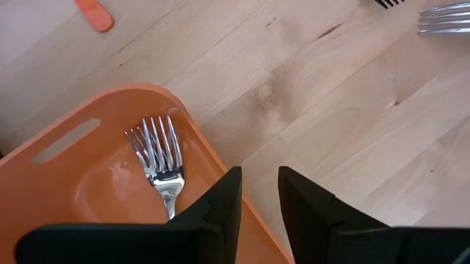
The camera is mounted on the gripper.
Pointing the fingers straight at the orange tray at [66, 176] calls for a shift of 142 millimeters to the left and 37 millimeters down.
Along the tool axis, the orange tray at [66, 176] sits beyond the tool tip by 63 millimeters.
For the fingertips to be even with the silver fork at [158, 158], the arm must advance 81 millimeters.
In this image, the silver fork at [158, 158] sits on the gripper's left.
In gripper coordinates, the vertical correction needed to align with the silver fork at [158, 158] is 31 millimeters down.
